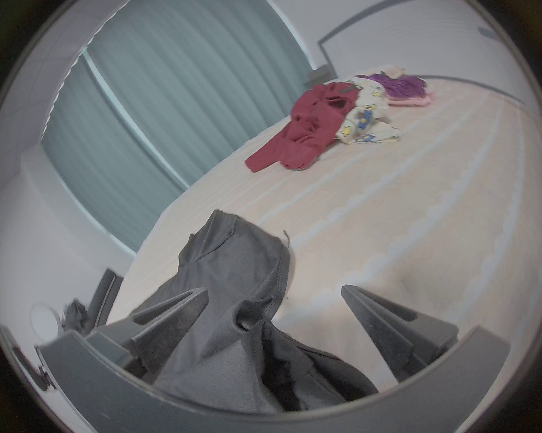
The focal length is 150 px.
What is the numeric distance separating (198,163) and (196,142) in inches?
8.38

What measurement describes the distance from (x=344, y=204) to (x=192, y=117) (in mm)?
1578

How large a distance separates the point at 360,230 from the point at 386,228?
27 mm

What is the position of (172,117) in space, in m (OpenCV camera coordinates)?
(-0.943, -0.951, 1.080)

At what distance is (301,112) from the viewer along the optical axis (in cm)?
42.1

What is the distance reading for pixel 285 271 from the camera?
14.5 cm

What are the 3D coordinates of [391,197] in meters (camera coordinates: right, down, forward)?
(0.141, -0.022, 0.140)

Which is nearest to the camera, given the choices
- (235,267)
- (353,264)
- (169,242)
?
(353,264)

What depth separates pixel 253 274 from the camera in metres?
0.170

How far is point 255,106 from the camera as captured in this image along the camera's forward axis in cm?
121.0

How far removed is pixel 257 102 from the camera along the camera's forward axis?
1190mm

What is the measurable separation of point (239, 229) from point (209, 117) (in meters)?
1.438

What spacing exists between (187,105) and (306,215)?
5.208 feet

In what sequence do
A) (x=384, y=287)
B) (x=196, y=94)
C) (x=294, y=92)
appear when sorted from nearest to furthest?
(x=384, y=287)
(x=196, y=94)
(x=294, y=92)

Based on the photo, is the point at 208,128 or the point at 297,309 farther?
the point at 208,128

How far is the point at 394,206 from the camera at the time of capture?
0.132m

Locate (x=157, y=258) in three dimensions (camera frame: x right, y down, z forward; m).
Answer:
(-0.427, 0.158, 0.454)

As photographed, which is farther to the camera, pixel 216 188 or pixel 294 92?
pixel 294 92

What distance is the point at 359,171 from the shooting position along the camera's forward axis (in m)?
0.196

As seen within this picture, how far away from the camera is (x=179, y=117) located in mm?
1096

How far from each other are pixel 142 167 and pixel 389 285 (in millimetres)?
2003

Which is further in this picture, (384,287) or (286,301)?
(286,301)

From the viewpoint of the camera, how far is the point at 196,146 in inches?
50.92
